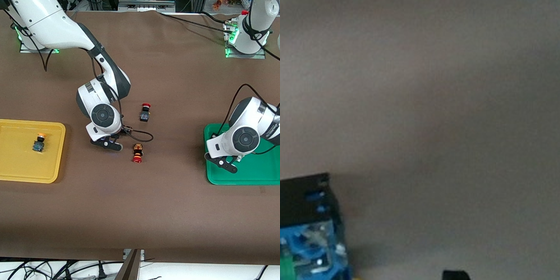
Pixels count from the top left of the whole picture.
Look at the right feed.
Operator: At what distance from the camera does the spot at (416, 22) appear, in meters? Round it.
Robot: approx. 0.15 meters
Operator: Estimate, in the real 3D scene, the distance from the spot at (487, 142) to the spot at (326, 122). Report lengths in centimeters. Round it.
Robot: approx. 5 centimeters
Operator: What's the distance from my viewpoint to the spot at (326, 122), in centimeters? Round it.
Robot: approx. 15 centimeters
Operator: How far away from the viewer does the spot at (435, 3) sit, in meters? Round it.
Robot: approx. 0.15 meters
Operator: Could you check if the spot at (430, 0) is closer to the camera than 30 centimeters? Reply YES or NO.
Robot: YES
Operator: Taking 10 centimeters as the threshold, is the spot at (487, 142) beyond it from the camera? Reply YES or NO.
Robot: YES
